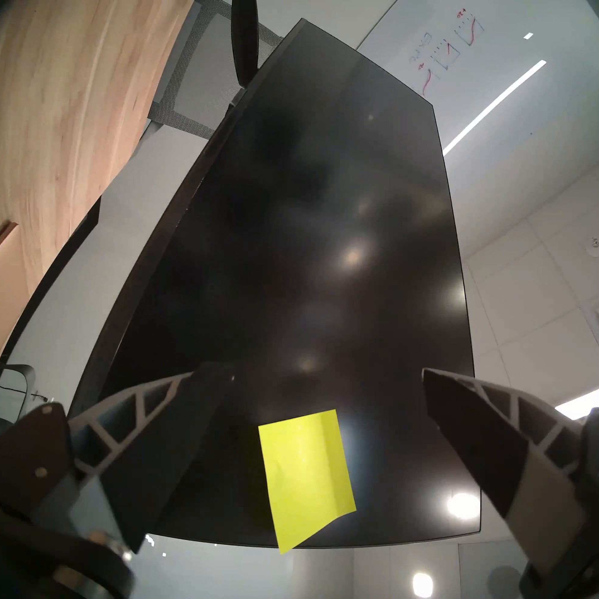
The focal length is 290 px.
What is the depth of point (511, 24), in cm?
122.6
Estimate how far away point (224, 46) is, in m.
0.847
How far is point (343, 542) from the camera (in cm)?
18.6
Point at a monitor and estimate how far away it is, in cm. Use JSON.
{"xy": [300, 250], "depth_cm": 27.6}
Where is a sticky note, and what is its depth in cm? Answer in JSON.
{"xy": [306, 476], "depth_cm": 18.8}
